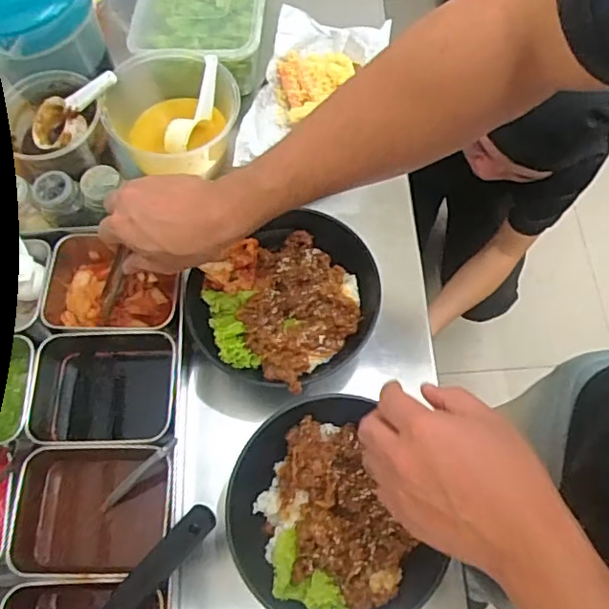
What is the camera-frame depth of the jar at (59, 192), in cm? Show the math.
Opposite edges: (31, 192), (79, 192)
Actual size across the line of sight ≈ 4.9 cm
Size in pixels = 79 - 31 = 48 px
Focal length ≈ 570 px
Depth = focal length * actual size / size in pixels = 570 * 4.9 / 48 = 58.2 cm
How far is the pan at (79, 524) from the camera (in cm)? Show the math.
Opposite edges: (13, 511), (167, 511)
Actual size across the line of sight ≈ 13.7 cm
Size in pixels = 167 - 13 = 154 px
Depth = focal length * actual size / size in pixels = 570 * 13.7 / 154 = 50.7 cm
